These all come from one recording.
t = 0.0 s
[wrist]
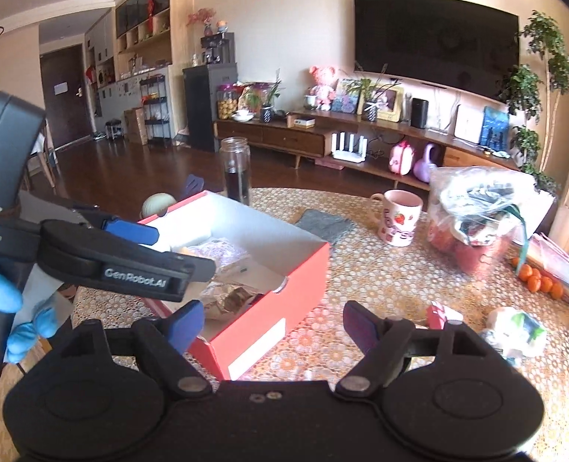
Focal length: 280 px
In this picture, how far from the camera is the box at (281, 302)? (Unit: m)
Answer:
~0.314 meters
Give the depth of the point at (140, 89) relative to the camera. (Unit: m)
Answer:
~2.756 meters
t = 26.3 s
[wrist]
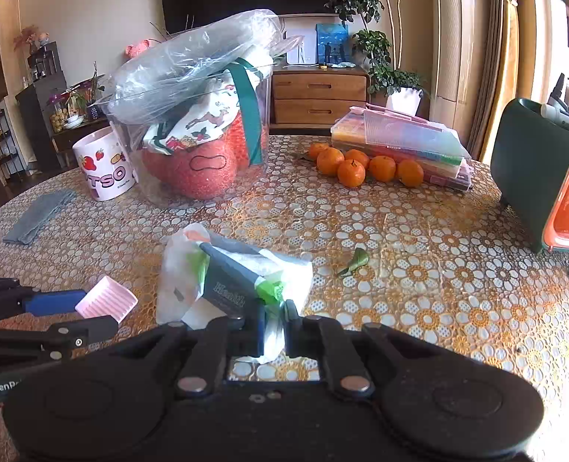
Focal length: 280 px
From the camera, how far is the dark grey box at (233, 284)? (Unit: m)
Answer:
~0.147 meters
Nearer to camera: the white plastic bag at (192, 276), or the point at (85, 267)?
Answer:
the white plastic bag at (192, 276)
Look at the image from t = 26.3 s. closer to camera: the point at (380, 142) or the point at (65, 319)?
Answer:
the point at (65, 319)
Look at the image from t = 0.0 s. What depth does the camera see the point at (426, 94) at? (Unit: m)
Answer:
~1.578 meters
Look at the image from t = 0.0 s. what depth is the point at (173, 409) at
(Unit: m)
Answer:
~0.045 meters
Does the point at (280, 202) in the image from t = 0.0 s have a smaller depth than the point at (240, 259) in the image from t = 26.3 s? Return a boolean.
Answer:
false
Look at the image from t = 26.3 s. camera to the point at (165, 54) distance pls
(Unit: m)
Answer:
~0.246 meters
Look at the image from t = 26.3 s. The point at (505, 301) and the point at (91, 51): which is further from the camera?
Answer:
the point at (91, 51)
